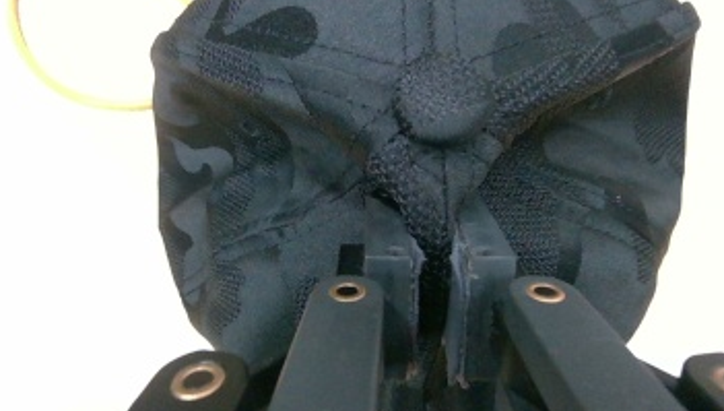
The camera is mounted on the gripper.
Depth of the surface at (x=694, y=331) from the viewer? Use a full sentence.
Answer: The camera is separated from the surface at (x=694, y=331) by 6.9 inches.
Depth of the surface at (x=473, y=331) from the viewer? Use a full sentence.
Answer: The camera is separated from the surface at (x=473, y=331) by 3.1 inches.
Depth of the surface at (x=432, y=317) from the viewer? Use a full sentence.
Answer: The camera is separated from the surface at (x=432, y=317) by 3.6 inches.
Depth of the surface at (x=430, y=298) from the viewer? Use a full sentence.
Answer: The camera is separated from the surface at (x=430, y=298) by 3.5 inches.
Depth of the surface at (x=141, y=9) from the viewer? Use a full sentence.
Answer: The camera is separated from the surface at (x=141, y=9) by 9.5 inches.
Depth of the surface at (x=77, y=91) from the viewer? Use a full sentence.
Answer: The camera is separated from the surface at (x=77, y=91) by 9.4 inches.
